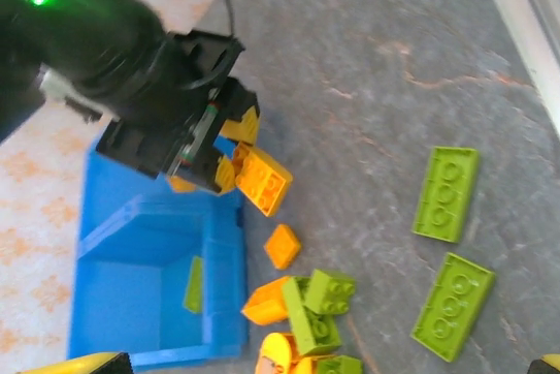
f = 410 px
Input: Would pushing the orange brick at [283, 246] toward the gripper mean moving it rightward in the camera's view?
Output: Yes.
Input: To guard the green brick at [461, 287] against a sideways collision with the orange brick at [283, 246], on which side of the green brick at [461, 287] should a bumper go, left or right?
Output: Left.
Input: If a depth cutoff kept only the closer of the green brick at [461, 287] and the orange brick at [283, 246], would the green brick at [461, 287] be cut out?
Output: No.
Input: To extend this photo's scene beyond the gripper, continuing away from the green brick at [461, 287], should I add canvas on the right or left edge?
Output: Left.
